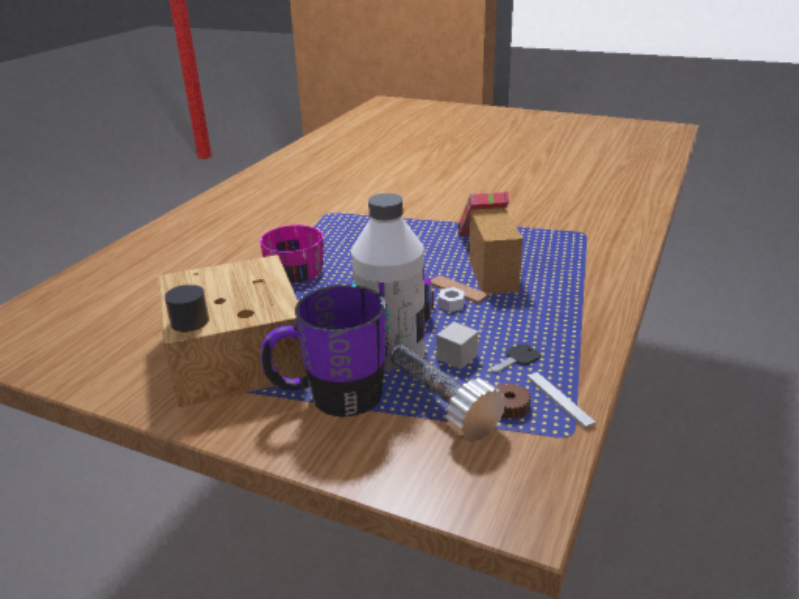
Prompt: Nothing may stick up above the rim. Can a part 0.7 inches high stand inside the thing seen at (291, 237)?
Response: yep

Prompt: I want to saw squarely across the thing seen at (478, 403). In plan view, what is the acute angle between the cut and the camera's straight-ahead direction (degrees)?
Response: 53

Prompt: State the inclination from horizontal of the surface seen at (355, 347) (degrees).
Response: 88

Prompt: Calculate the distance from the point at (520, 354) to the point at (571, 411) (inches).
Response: 3.6

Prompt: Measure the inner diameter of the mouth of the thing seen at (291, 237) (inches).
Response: 2.8

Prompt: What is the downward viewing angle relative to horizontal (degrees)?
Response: 31

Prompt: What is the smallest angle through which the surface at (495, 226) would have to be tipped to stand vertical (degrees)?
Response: 90

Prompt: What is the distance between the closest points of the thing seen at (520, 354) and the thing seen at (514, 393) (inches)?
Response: 1.2

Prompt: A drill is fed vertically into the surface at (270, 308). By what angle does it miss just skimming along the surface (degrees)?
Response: 83

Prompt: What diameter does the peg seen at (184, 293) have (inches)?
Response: 1.3

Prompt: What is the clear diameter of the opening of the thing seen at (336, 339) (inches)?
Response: 2.7

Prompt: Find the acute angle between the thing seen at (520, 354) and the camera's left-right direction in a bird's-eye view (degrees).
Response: 37

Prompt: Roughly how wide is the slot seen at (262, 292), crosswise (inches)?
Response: 0.4

